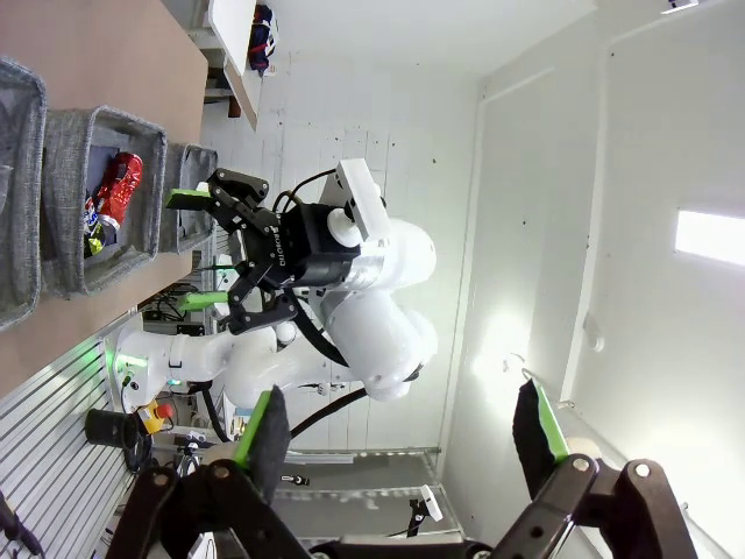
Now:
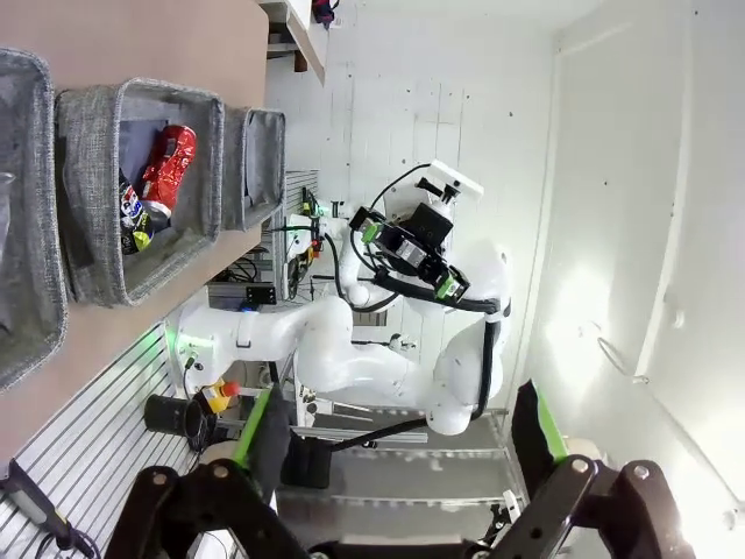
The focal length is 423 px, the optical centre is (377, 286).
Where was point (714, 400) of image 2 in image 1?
[639, 415]
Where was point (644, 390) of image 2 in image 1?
[571, 414]
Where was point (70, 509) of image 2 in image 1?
[18, 504]
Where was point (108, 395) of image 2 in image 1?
[53, 401]
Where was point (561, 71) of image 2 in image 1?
[484, 117]
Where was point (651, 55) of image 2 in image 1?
[568, 97]
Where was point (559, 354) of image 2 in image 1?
[486, 389]
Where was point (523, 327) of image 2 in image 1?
[450, 367]
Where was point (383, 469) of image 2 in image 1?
[319, 510]
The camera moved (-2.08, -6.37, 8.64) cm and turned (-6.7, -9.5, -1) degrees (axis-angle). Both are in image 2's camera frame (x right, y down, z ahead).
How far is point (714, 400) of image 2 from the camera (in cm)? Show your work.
In image 1: (639, 415)
Lens distortion: too large to triangulate
Depth by eye ≈ 147.4 cm
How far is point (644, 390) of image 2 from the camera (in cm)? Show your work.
In image 1: (571, 414)
Lens distortion: too large to triangulate
Depth by eye ≈ 206.9 cm
